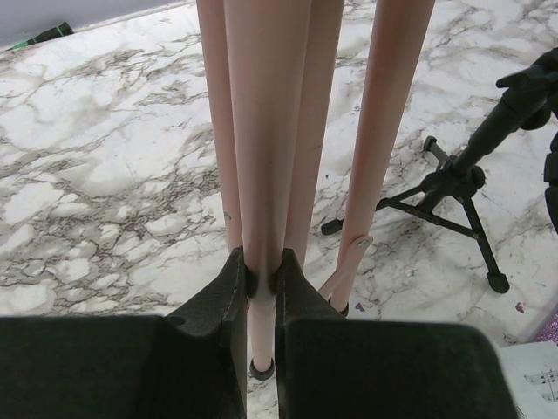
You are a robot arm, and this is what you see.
Q: what is distance of point (544, 360) to the camera
A: 14.8 cm B: 27.3 cm
A: B
Q: Please estimate how far point (544, 360) lies from point (172, 217).
A: 59.4 cm B: 168.8 cm C: 35.2 cm D: 100.1 cm
A: C
Q: camera to point (26, 120) longer than camera to point (469, 64)?
A: Yes B: No
A: B
Q: Does the camera see point (70, 274) from a shorter distance than point (227, 351)?
A: No B: Yes
A: A
Q: Looking at this photo, what's the depth of point (172, 217)?
A: 34.9 cm B: 23.2 cm
A: A
Q: Can you tell how far point (94, 157) is from the camera?
A: 65.9 cm B: 37.9 cm
A: B
Q: Distance from point (469, 64) to point (227, 351)?
A: 25.1 cm B: 54.7 cm C: 80.7 cm D: 37.0 cm
A: B
